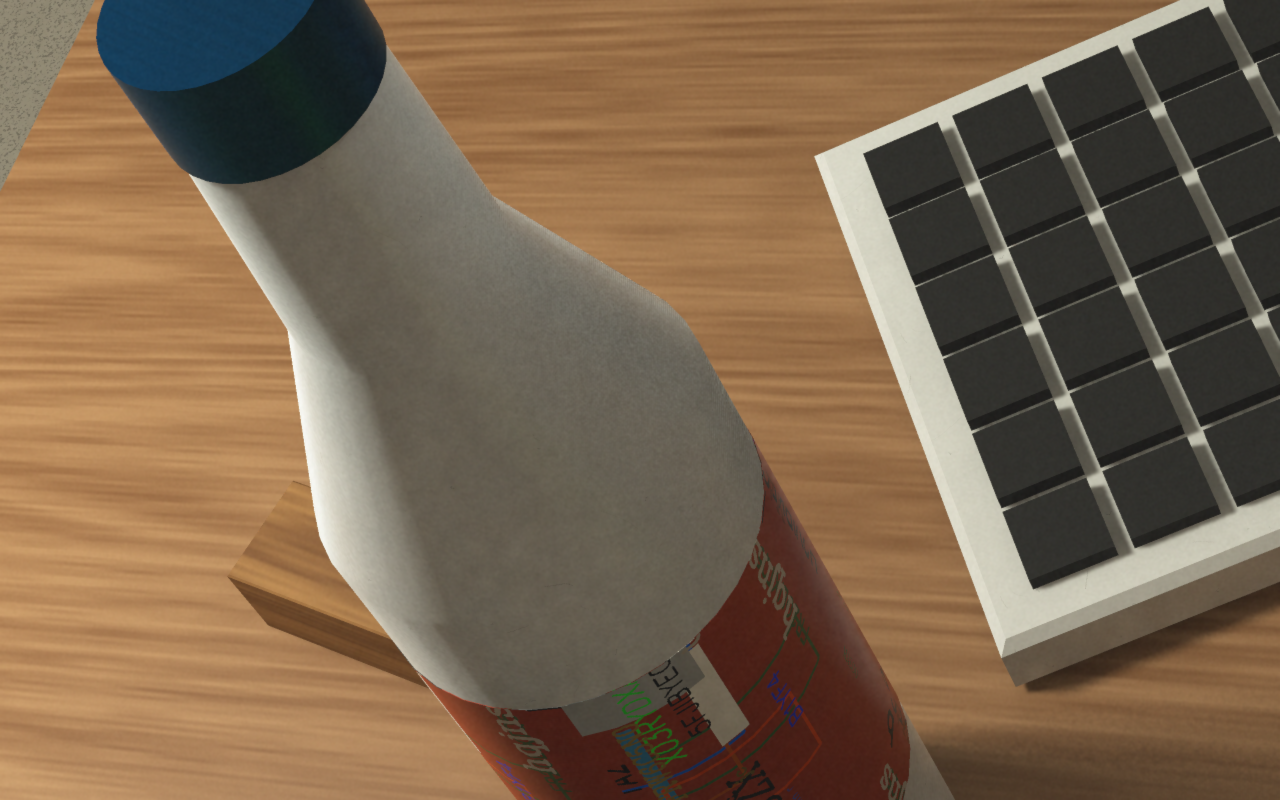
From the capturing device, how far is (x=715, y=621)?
424 millimetres

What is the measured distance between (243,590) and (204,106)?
0.841 ft

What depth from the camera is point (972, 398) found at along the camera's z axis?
1.822ft

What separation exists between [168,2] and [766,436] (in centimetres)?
25.1

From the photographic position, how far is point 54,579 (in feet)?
2.079

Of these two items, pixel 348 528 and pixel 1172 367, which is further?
pixel 1172 367

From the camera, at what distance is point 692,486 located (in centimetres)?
41.0

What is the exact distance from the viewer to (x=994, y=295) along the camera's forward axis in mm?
568

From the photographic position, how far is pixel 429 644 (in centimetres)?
41.7

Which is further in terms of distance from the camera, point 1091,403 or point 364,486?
point 1091,403

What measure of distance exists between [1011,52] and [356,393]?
0.272m

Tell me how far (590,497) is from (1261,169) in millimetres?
211

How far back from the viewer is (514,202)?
0.651 m

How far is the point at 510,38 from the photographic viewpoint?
0.683 m

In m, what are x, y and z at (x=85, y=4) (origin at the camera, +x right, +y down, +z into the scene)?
(-0.332, -0.237, 1.812)

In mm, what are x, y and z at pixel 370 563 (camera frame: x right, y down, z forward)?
(-36, 22, 410)

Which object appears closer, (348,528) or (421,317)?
(421,317)
